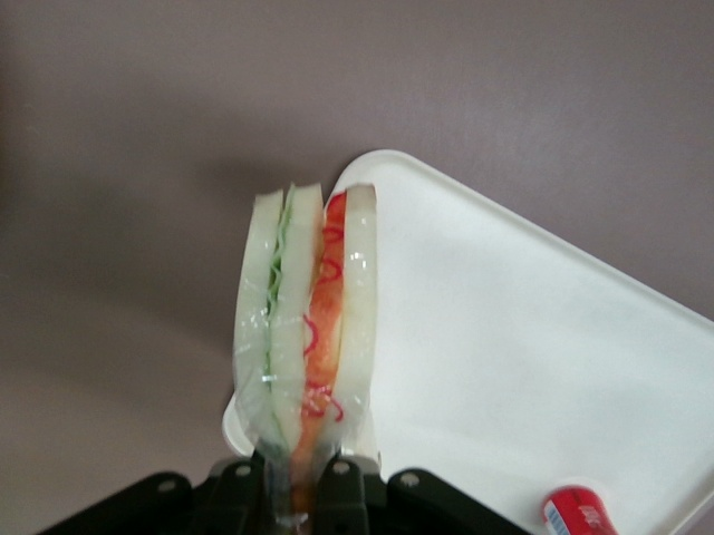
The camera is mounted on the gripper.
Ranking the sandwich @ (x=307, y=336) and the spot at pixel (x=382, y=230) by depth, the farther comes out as the spot at pixel (x=382, y=230).
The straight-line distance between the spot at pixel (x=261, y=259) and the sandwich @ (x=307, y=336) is 0.029 m.
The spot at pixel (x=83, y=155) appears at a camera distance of 0.288 m.
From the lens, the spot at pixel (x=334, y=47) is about 0.266 m away.
